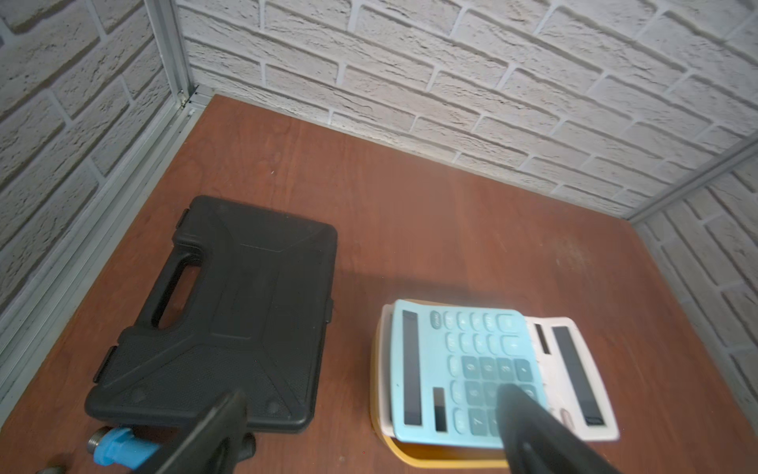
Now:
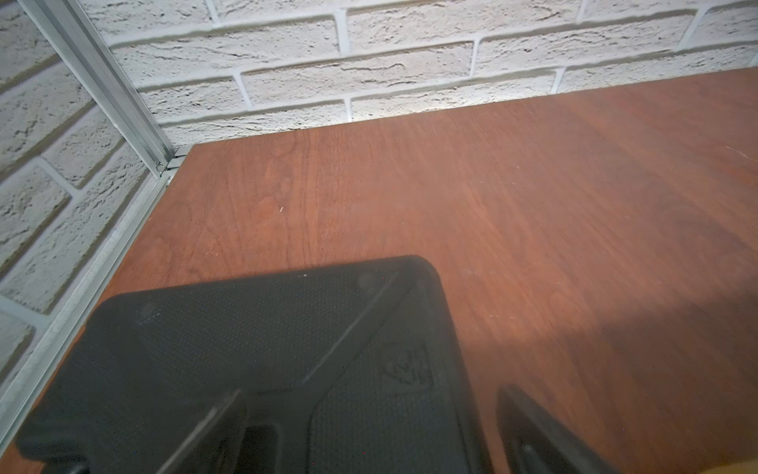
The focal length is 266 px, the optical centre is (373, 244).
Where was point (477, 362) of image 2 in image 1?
[343, 275]
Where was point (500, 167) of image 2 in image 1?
[397, 197]
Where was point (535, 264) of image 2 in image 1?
[385, 249]
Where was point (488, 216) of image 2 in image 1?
[378, 220]
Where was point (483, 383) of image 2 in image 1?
[342, 282]
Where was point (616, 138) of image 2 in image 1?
[458, 205]
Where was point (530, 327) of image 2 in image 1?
[370, 271]
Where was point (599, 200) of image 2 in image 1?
[429, 232]
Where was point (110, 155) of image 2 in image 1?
[153, 78]
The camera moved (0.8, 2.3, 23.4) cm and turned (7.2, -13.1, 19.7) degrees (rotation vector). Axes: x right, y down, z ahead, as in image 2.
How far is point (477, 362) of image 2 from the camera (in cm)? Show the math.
Match in image 1: (343, 275)
Lens distortion: small
Without the rotation = (343, 275) rotated by (-7.2, 13.1, -19.7) degrees = (421, 307)
Parallax in x = 421 − 477 = -56 px
Pixels from centre = 421 − 373 = 48 px
Depth = (focal length × move right − pixels from centre × move ahead) ÷ parallax = (266 × 0.8 − 48 × 23.4) ÷ (-56) = (212.8 − 1123.2) ÷ (-56) = -910.4 ÷ (-56) = 16.3 cm
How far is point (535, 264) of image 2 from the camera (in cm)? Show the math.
Match in image 1: (385, 249)
Lens distortion: small
Without the rotation = (385, 249) rotated by (-7.2, 13.1, -19.7) degrees = (454, 268)
Parallax in x = 454 − 535 = -81 px
Pixels from centre = 454 − 373 = 81 px
Depth = (focal length × move right − pixels from centre × move ahead) ÷ parallax = (266 × 0.8 − 81 × 23.4) ÷ (-81) = (212.8 − 1895.4) ÷ (-81) = -1682.6 ÷ (-81) = 20.8 cm
